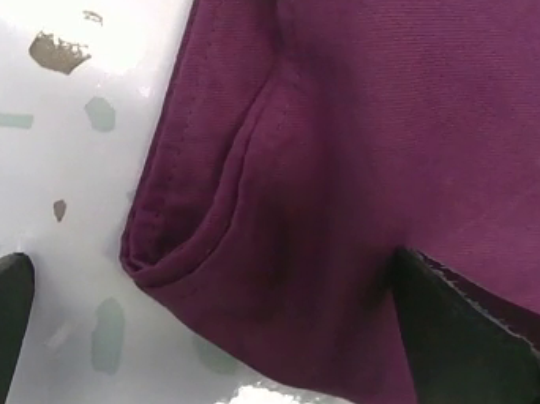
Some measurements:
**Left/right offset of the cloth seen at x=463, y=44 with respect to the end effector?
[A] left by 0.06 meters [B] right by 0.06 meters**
B

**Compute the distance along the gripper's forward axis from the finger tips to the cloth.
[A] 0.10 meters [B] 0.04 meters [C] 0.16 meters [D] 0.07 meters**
B

